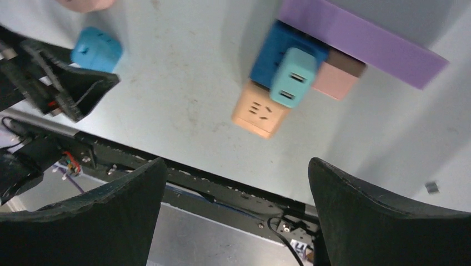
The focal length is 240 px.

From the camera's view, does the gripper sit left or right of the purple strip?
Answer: left
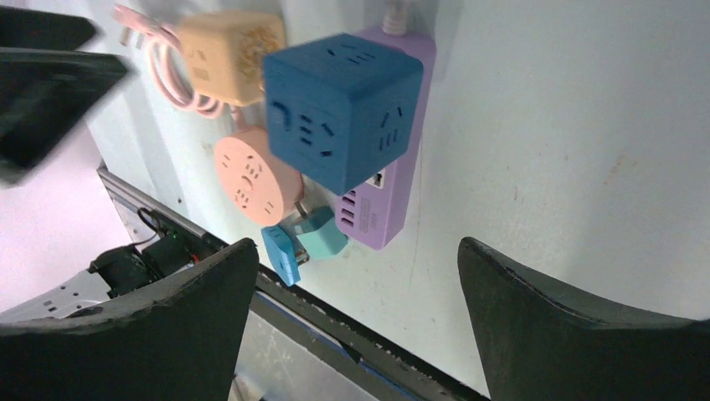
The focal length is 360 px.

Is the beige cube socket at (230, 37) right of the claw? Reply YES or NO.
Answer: NO
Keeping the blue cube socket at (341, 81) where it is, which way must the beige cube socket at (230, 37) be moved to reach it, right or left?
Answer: right
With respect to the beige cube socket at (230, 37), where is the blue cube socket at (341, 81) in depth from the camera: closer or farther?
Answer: closer
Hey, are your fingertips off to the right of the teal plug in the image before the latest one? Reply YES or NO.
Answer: NO
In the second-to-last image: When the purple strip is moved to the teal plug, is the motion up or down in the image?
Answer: down
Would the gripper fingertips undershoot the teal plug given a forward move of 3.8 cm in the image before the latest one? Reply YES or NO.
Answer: YES
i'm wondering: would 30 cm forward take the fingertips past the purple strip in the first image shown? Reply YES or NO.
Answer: YES
